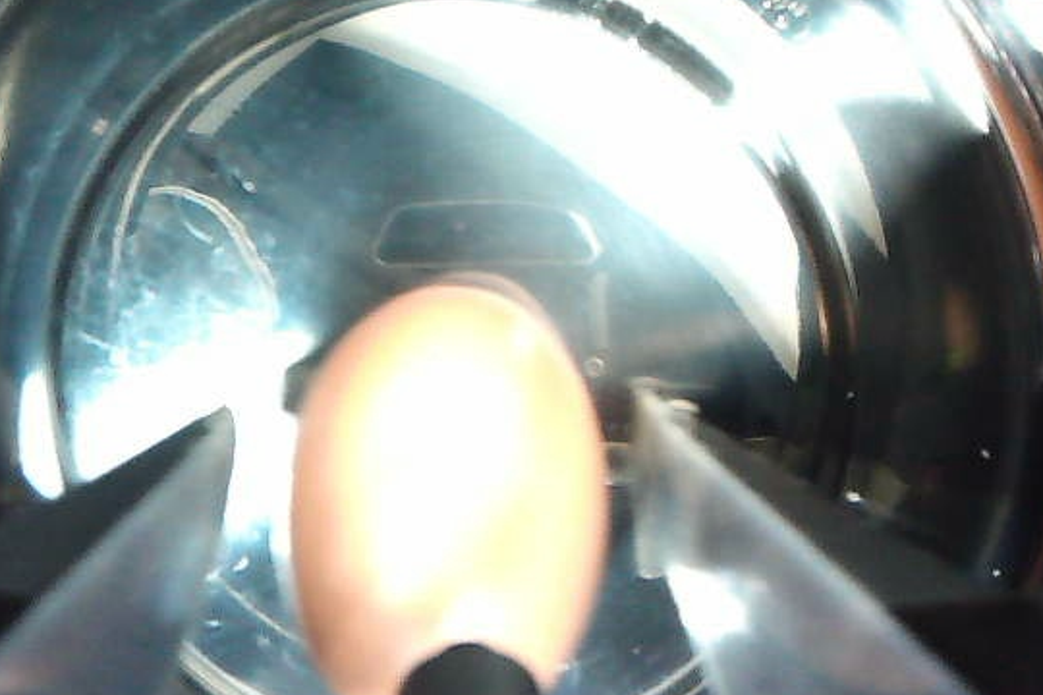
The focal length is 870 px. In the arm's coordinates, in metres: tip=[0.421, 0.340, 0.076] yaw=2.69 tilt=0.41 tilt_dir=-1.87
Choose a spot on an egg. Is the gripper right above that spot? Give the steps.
Egg: at (447, 497)
Going straight down, the gripper lands at: (457, 418)
Offset right in the picture ≈ 0.001 m
Offset up in the picture ≈ -0.003 m
Picture right, in the arm's axes = (cos(yaw), sin(yaw)) = (cos(2.69), sin(2.69)) = (-0.900, 0.436)
Picture up, in the arm's axes = (-sin(yaw), cos(yaw)) = (-0.436, -0.900)
Move = offset right * picture right + offset up * picture up = 0.001 * (-0.900, 0.436) + (-0.003) * (-0.436, -0.900) = (0.000, 0.003) m
Goal = tip + move = (0.421, 0.340) + (0.000, 0.003) = (0.421, 0.343) m
Length of the move = sqrt(0.000^2 + 0.003^2) = 0.003 m
Lined up (within 0.02 m)? 0.003 < 0.02, so yes
